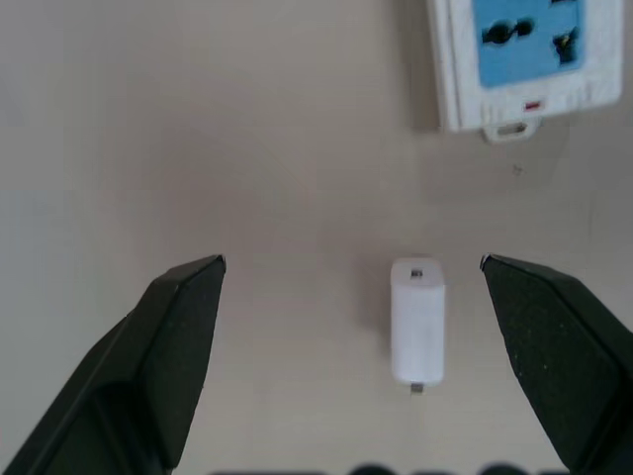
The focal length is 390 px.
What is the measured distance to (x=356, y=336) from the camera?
0.681 ft

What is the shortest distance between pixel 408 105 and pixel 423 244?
6.4 centimetres

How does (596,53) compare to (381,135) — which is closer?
(596,53)

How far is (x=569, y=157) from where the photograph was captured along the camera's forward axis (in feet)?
0.533

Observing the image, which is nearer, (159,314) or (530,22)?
(159,314)

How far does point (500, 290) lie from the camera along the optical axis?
9.5cm

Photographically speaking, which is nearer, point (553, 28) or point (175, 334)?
point (175, 334)

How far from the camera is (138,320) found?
0.218 feet

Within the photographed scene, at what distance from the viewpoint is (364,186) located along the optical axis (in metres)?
0.183

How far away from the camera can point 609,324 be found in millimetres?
66

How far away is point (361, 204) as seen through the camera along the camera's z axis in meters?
0.186

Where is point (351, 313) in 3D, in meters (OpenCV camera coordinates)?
(0.018, 0.039, 0.205)

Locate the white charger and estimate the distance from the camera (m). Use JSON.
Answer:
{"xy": [417, 319], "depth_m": 0.168}

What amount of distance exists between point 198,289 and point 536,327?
70mm

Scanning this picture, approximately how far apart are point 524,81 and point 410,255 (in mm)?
88

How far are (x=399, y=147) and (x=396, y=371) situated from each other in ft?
0.331

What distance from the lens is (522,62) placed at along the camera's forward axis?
0.414ft

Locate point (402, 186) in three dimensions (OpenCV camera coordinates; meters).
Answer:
(0.038, -0.024, 0.179)
